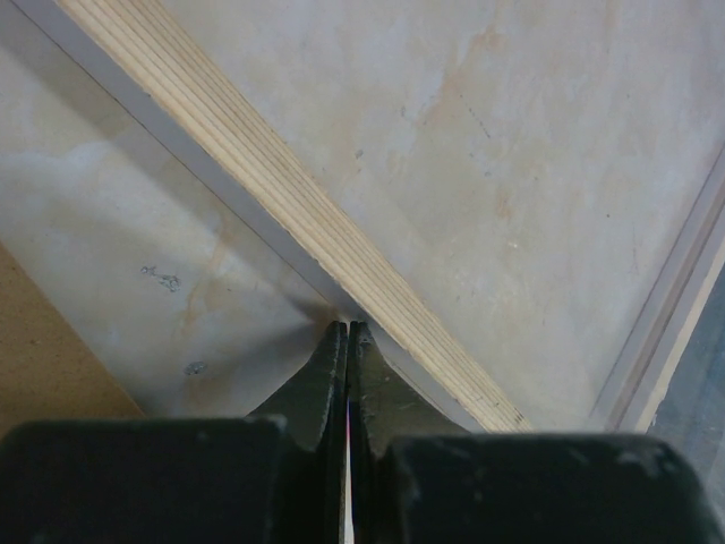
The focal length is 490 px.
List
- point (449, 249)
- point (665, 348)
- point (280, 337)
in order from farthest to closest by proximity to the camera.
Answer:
point (665, 348), point (449, 249), point (280, 337)

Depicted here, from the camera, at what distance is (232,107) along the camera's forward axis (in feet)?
0.381

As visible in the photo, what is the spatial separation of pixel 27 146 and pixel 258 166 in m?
0.048

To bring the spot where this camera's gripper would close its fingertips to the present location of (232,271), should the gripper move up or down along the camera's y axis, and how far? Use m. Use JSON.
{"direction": "up", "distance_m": 0.020}

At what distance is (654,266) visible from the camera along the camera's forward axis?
0.917 ft

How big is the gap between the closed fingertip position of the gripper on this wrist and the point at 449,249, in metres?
0.053

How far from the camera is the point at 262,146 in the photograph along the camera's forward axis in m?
0.121

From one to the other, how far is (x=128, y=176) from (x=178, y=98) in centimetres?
2.1

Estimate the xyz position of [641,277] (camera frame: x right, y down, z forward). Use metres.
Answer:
(0.154, 0.003, 0.273)

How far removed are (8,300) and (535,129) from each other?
18.4 cm

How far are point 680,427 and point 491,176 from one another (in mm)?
266

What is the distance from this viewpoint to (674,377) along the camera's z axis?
0.315 metres

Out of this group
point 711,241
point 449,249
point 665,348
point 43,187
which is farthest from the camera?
point 711,241

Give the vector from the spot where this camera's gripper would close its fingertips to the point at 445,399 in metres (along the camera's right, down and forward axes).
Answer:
(0.034, 0.026, 0.028)

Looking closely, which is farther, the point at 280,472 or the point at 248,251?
the point at 248,251

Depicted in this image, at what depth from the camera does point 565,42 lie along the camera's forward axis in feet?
0.660

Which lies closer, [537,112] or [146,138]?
[146,138]

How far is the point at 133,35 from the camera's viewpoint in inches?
3.84

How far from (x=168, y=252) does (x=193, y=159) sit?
2.3 cm

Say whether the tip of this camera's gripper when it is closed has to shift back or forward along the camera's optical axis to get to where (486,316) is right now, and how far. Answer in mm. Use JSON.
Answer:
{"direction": "forward", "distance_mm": 47}

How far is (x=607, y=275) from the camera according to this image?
250 mm

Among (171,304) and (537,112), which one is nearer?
(171,304)

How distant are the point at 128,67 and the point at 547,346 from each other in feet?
0.657

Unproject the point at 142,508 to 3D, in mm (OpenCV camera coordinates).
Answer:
(-13, 14, 29)

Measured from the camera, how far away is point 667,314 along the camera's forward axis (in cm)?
28.2

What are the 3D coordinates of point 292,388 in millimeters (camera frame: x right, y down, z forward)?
(-13, 22, 93)

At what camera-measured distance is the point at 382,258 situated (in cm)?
15.5
